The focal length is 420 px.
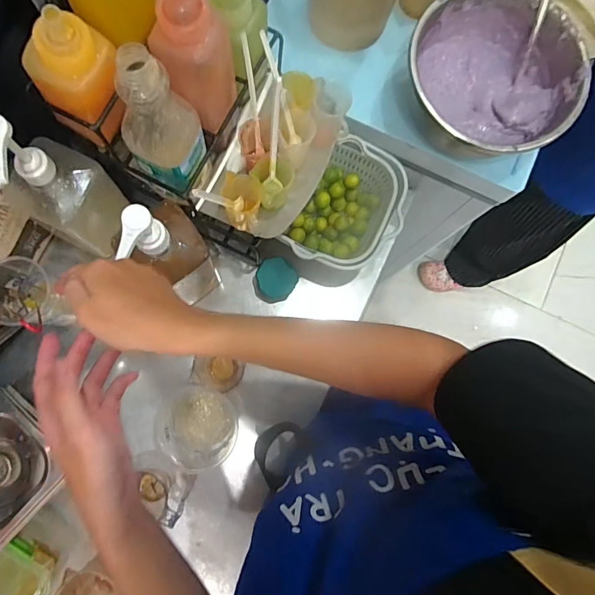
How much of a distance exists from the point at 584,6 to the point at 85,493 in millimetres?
1025

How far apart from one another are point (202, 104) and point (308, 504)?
0.477 meters

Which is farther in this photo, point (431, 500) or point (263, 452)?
point (263, 452)

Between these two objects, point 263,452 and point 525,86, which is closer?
point 263,452

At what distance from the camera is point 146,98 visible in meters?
0.426

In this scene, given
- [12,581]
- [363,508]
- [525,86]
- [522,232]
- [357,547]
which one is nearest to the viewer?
[357,547]

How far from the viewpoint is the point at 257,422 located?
2.259 feet

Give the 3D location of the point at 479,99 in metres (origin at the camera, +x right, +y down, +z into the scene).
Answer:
(0.296, -0.323, 0.719)

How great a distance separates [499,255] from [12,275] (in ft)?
4.202

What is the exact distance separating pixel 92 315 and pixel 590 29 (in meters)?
0.939

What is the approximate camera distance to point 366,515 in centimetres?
36.7

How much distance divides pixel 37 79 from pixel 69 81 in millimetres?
40

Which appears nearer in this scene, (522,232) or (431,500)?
(431,500)

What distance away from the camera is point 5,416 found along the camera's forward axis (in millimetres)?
536

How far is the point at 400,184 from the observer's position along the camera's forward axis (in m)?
0.685

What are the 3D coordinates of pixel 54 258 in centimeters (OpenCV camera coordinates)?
(-41.9, -6.6, 70.9)

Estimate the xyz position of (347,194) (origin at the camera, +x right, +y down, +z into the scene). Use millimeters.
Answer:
(85, -176, 734)

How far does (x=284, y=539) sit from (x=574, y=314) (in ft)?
5.100

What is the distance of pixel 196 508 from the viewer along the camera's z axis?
65.5 cm

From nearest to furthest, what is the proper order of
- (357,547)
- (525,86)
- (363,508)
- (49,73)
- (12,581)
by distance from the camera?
(357,547), (363,508), (49,73), (12,581), (525,86)

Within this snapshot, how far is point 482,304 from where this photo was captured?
151.4cm

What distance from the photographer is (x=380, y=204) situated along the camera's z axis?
70.4 cm

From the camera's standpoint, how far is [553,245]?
3.944 feet
